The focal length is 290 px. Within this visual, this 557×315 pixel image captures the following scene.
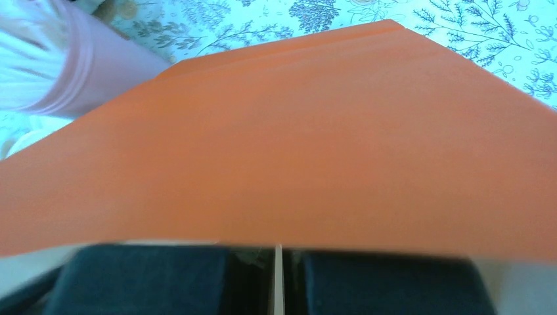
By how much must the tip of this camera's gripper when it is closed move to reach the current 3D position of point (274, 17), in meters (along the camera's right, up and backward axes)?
(-0.007, 0.195, -0.198)

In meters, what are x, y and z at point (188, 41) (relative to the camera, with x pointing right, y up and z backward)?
(-0.123, 0.158, -0.373)

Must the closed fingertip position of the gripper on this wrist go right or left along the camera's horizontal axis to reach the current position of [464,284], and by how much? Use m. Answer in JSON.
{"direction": "right", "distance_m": 0.021}

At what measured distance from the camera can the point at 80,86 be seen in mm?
241

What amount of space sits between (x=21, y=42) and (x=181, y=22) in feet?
0.609

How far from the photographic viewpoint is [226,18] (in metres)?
0.361

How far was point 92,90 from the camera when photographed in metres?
0.254

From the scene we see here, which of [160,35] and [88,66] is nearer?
[88,66]

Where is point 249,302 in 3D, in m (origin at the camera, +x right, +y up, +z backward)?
(-0.006, -0.025, -0.051)

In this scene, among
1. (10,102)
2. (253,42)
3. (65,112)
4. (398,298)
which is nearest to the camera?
(398,298)

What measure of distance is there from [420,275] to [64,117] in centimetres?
32.5

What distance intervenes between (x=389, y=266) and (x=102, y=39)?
31.0 cm

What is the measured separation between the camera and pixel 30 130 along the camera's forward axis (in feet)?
1.395

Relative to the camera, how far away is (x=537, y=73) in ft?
0.940

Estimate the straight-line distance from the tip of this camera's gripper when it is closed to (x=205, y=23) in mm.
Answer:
310

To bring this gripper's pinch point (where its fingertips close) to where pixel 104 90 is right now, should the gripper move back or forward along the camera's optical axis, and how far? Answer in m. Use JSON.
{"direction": "forward", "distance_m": 0.116}

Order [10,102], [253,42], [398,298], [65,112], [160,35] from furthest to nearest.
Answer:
[160,35], [253,42], [65,112], [10,102], [398,298]

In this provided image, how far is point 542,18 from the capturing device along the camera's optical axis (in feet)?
0.940

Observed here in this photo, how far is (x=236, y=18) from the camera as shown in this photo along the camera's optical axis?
0.358 m

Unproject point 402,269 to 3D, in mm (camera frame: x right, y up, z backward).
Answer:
(14, -13, -33)

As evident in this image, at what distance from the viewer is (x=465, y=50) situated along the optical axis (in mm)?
301

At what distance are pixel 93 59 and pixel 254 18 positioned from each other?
0.631ft

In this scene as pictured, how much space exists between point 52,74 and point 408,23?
0.351 m

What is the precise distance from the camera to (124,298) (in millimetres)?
30

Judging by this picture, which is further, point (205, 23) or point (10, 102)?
point (205, 23)

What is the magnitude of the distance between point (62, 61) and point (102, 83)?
0.034 m

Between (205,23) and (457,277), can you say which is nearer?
(457,277)
